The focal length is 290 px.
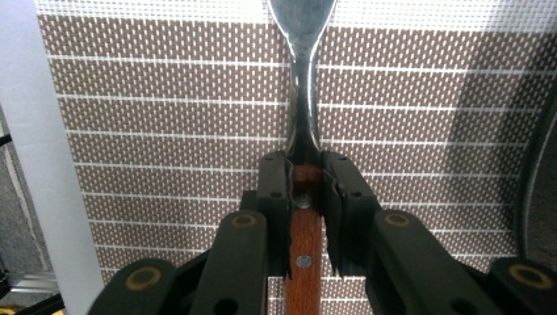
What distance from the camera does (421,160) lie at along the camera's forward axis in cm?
10.6

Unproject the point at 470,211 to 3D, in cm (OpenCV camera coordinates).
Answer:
(7.8, 2.2, 11.4)

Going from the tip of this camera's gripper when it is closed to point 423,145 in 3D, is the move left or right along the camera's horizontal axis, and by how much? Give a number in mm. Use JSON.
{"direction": "right", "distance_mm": 44}

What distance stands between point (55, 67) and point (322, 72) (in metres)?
0.087

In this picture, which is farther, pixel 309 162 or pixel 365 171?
pixel 365 171

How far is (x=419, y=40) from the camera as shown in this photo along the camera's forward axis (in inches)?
3.58

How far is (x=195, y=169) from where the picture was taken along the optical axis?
4.25 inches

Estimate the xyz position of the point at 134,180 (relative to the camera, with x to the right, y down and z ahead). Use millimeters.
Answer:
(-55, 9, 110)

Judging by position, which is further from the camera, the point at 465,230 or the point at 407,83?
the point at 465,230

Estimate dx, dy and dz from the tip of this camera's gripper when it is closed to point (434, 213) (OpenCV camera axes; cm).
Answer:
(5.4, 1.6, 0.2)

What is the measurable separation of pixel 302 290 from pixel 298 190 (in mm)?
36

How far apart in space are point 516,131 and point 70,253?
7.31 inches

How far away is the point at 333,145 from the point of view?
0.301 ft

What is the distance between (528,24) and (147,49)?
0.121 meters

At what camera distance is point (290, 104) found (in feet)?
0.292

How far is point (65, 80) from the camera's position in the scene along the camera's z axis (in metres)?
0.095

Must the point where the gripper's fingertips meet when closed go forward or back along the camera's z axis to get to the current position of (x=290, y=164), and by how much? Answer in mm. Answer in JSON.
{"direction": "back", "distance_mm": 26}

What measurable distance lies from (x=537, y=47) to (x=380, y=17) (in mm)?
53

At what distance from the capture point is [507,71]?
9.5 centimetres

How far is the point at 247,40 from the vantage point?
0.090 meters

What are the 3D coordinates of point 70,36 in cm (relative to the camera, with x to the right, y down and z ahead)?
(-6.5, -3.8, 8.9)

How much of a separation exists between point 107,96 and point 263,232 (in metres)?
0.074

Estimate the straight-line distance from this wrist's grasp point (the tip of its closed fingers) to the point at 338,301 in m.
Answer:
0.073

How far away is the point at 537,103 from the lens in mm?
98

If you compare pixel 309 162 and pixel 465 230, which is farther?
pixel 465 230
